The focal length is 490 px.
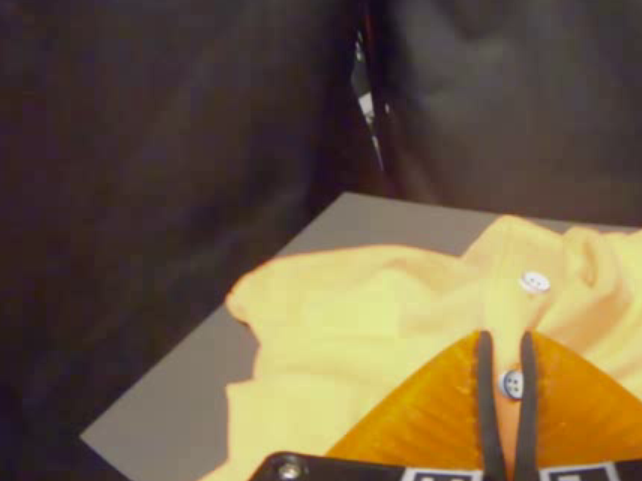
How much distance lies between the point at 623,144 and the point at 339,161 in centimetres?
30.6

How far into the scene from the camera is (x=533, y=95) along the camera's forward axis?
0.463m

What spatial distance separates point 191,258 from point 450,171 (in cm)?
36.4

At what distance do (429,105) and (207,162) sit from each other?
0.308 meters

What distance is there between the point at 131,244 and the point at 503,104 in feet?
1.355

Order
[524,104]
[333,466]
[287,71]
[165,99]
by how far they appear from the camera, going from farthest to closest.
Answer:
[524,104] → [287,71] → [165,99] → [333,466]

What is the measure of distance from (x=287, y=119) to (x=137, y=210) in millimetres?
154

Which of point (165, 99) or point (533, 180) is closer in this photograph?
point (165, 99)

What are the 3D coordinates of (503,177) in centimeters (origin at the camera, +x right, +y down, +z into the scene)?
(21.9, -8.6, 56.0)

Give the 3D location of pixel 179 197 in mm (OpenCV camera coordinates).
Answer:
(-110, -32, 367)

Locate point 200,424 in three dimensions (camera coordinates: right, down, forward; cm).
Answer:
(-7.2, 11.0, 23.6)

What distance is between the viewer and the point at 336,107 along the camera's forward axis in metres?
0.462

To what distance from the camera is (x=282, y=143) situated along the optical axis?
0.410m

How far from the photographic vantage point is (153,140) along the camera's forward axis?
1.108 feet

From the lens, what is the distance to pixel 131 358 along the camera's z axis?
381 millimetres

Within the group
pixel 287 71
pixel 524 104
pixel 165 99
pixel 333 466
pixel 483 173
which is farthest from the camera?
pixel 483 173

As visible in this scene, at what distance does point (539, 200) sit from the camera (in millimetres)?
549

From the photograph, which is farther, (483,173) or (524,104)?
(483,173)

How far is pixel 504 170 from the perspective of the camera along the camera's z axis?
0.550 metres

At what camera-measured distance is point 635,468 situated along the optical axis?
0.208 feet

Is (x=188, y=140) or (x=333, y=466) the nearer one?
(x=333, y=466)

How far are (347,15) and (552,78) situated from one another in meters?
0.227

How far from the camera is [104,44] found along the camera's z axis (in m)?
0.286
